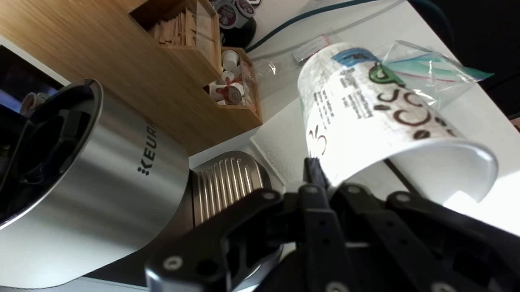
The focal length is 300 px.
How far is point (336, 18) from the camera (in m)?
0.578
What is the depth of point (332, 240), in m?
0.089
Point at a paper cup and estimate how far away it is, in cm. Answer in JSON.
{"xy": [372, 123], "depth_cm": 13.8}
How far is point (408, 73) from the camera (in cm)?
42.3
